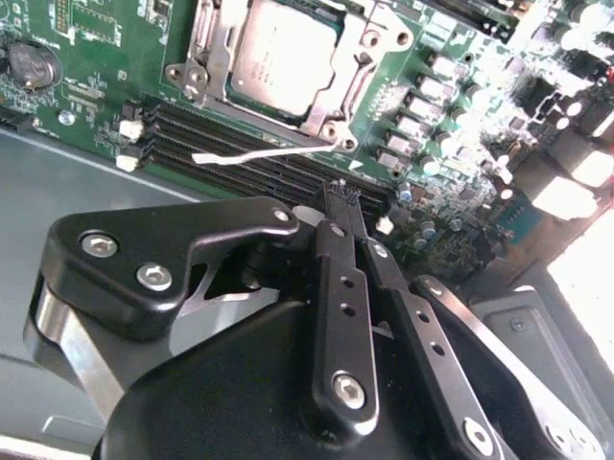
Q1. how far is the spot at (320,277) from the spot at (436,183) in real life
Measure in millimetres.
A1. 146 millimetres.

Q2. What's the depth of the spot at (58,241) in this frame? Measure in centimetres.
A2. 6.9 centimetres.

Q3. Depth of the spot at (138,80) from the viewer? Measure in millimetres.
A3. 189 millimetres.

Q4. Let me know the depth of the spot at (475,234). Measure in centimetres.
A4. 23.2 centimetres.

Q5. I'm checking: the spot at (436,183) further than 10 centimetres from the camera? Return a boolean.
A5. True

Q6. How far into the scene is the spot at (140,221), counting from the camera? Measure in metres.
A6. 0.083 metres.

